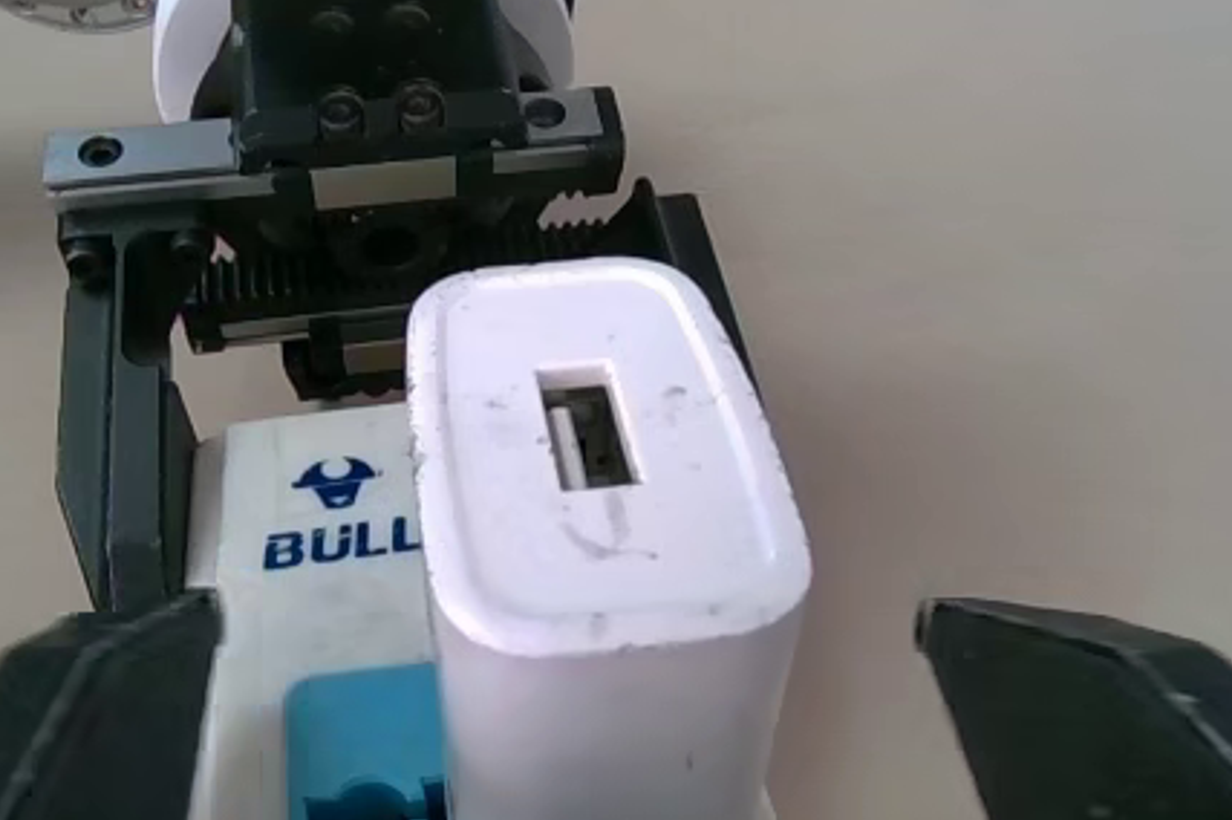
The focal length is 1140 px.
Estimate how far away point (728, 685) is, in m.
0.077
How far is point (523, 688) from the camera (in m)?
0.075
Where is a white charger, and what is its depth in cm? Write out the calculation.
Location: (618, 564)
Endpoints: (437, 639), (802, 603)
Size in pixels = √((802 - 437)² + (639 - 603)²) = 367 px
Actual size ≈ 2.4 cm
Depth = focal length · actual size / size in pixels = 1140 · 2.4 / 367 = 7.5 cm
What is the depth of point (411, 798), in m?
0.109
